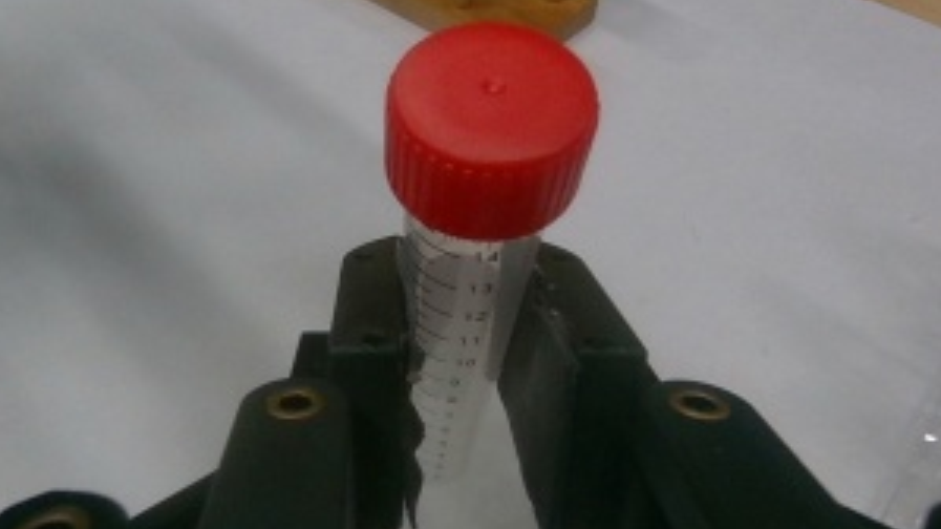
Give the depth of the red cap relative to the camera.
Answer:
6.2 centimeters.
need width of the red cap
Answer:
1.8 centimeters.
